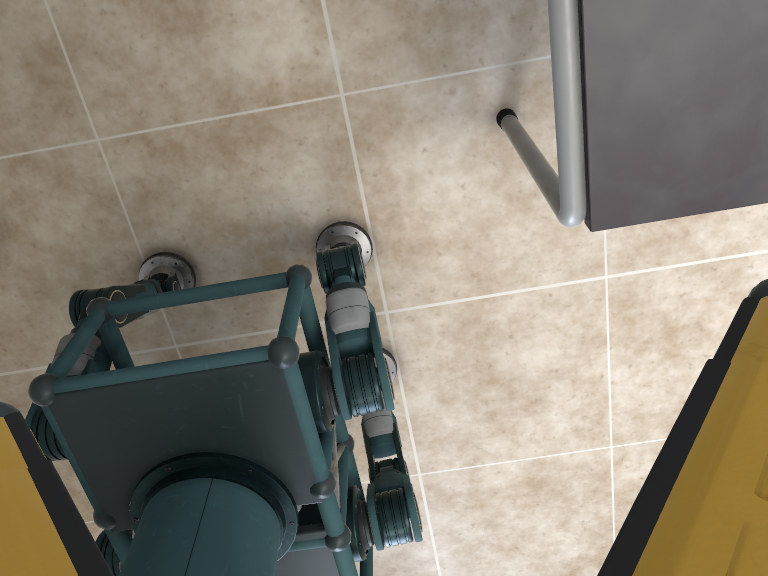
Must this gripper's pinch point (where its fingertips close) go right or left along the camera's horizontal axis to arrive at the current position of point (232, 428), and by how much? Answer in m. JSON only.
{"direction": "left", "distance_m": 0.167}

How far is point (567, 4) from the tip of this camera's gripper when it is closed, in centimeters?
59.8

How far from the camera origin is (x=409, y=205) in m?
1.178

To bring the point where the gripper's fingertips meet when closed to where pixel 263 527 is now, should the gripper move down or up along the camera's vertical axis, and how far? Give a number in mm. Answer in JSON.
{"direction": "down", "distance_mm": 240}

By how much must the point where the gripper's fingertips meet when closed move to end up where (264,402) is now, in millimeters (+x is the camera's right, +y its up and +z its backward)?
(-129, -102, -635)

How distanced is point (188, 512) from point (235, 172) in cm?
59.8

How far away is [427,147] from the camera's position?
1.131 metres

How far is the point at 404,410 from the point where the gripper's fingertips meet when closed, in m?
1.286

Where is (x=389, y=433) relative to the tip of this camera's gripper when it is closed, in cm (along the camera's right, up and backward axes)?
(0.9, -22.6, -106.8)

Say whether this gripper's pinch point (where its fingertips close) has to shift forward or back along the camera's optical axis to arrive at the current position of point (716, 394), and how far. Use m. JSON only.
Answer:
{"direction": "back", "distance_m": 0.031}

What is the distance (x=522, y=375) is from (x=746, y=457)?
1.304 m

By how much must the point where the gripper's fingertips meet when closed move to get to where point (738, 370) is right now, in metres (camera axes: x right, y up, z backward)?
(0.044, 0.011, 0.030)

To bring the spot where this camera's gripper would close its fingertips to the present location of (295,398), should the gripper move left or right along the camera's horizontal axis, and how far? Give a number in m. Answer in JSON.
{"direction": "left", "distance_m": 0.095}

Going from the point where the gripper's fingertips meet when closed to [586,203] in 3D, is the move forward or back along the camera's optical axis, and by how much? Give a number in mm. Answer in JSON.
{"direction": "forward", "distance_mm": 606}

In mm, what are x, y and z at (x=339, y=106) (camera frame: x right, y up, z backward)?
(-70, 286, -1098)

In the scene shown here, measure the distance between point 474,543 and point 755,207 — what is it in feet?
2.989

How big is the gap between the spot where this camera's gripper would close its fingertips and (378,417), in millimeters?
1097

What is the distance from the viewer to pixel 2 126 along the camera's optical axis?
3.628 ft

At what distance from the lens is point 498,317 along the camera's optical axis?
4.215 feet

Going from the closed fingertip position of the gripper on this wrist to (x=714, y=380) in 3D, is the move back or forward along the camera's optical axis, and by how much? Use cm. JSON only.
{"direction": "back", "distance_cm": 2.9}
